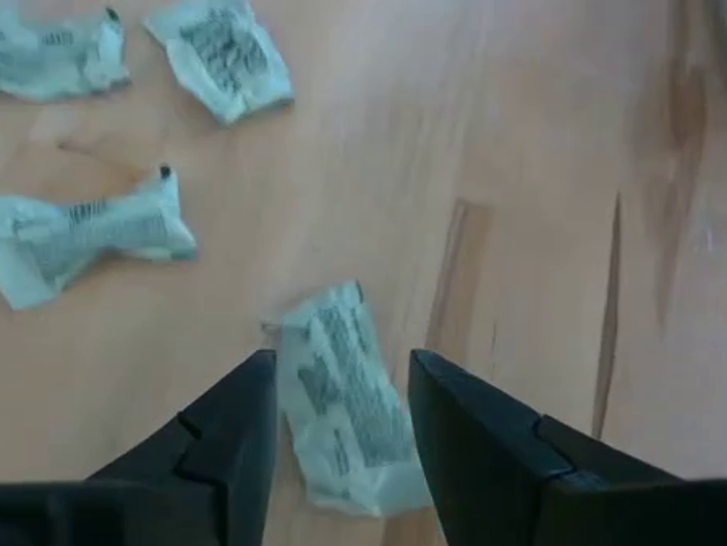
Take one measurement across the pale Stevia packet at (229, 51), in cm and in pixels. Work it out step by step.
Actual size ≈ 3.2 cm
Edges: (179, 82), (265, 30)
Apparent size = √((265 − 179)² + (82 − 30)²) = 100 px
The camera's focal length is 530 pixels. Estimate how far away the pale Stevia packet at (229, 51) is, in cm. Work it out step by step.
Distance from the camera = focal length × actual size ÷ apparent size = 530 × 3.2 ÷ 100 = 17.0 cm
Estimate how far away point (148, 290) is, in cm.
14.2
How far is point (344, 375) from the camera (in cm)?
12.3
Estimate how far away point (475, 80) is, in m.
0.161
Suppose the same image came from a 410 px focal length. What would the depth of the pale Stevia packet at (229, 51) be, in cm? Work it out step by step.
Distance from the camera = focal length × actual size ÷ apparent size = 410 × 3.2 ÷ 100 = 13.1 cm
